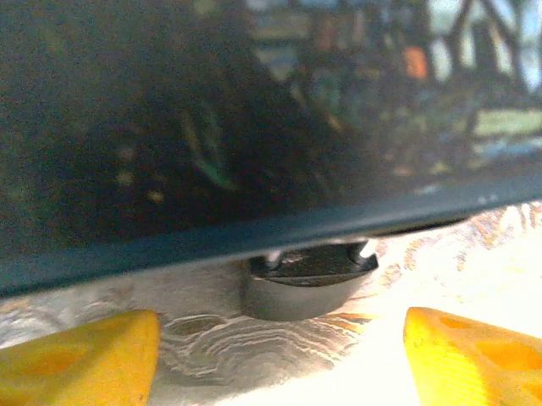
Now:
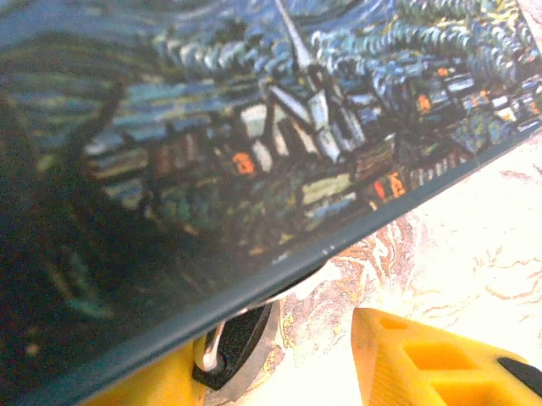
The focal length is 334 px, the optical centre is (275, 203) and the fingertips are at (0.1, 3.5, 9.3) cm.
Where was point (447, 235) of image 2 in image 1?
out of view
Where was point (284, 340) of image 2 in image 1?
[405, 261]
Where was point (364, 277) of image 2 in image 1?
[505, 222]
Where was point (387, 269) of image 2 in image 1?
[534, 219]
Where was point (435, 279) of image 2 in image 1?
out of view
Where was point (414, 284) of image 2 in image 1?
out of view
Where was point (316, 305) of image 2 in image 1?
[445, 237]
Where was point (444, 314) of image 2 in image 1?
out of view
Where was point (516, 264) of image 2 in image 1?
out of view
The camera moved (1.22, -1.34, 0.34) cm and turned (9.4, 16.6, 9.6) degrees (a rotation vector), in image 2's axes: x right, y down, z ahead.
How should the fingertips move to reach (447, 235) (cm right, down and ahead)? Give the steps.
Same point in image 1: out of view, so can't triangulate
Estimated depth ≈ 16.5 cm
Right of the camera = (x - centre x) · depth / focal length = (447 - 275) · 16.5 / 334 = 8.5 cm
Down from the camera = (y - centre y) · depth / focal length = (235 - 203) · 16.5 / 334 = 1.6 cm
Offset = (right, down, depth) - fingertips = (8.5, 1.6, 16.5) - (0.1, 3.5, 9.3) = (8.4, -1.9, 7.2) cm
Would the fingertips close on that exact spot? no
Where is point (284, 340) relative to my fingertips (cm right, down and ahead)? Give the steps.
Same point in image 1: (405, 261)
Lens distortion: small
With the camera's turn undone = (405, 261) rotated by (-9.4, -16.6, -9.6) degrees = (317, 299)
Parallax in y = 299 - 340 = -41 px
Pixels from centre = 299 - 203 = 96 px
Depth = (focal length · move down - pixels from centre · move ahead) / parallax = (334 · (-1.34) - 96 · 0.34) / (-41) = (-447.56 - 32.64) / (-41) = -480.2 / (-41) = 11.7 cm
Right of the camera = (x - centre x) · depth / focal length = (284 - 275) · 11.7 / 334 = 0.3 cm
Down from the camera = (y - centre y) · depth / focal length = (340 - 203) · 11.7 / 334 = 4.8 cm
Offset = (right, down, depth) - fingertips = (0.3, 4.8, 11.7) - (0.1, 3.5, 9.3) = (0.2, 1.3, 2.4) cm
Would the fingertips close on that exact spot? no
